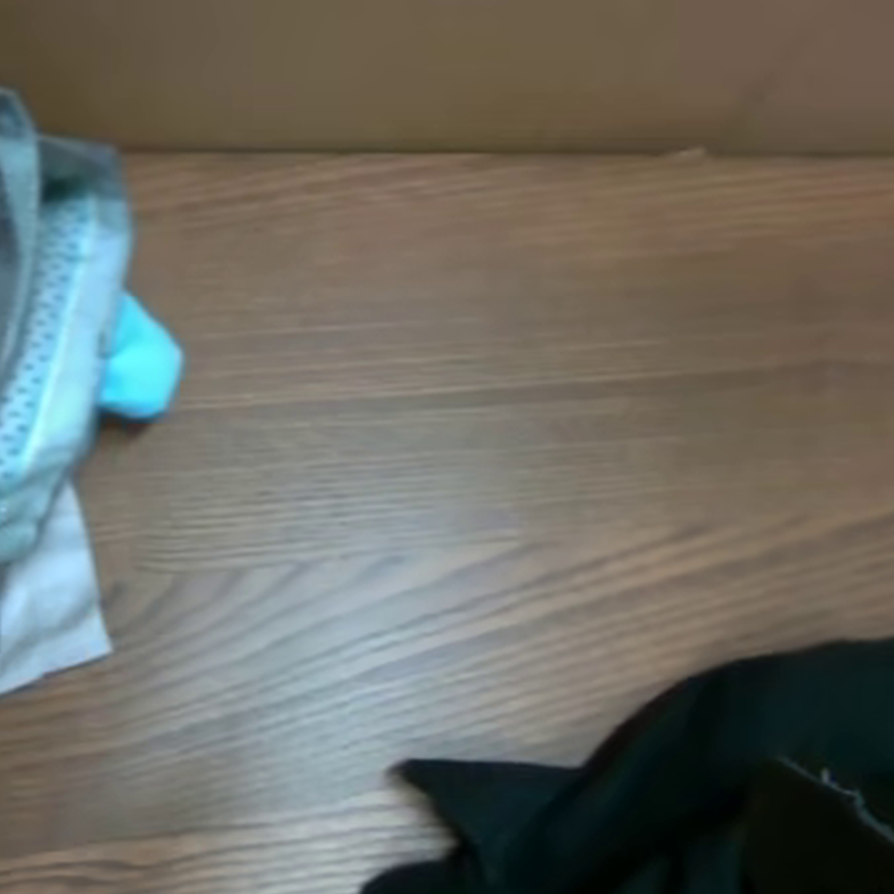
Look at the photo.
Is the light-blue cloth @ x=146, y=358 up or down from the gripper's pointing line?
The gripper should go down.
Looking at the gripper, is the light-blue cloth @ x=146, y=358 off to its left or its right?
Left for the light-blue cloth @ x=146, y=358.
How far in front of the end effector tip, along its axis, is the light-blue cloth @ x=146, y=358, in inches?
Something like 12.9 inches.
